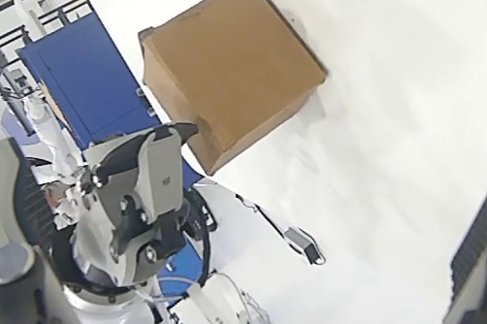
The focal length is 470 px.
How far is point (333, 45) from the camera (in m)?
0.268
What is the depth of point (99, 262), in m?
0.298
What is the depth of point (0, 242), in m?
0.087
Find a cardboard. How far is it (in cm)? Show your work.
Position in the image: (227, 66)
Edges: (186, 11), (271, 129)
Apparent size = sqrt((271 - 186)**2 + (129 - 11)**2) = 145 px
True size ~ 8.6 cm
Distance = focal length * true size / apparent size = 470 * 8.6 / 145 = 27.9 cm
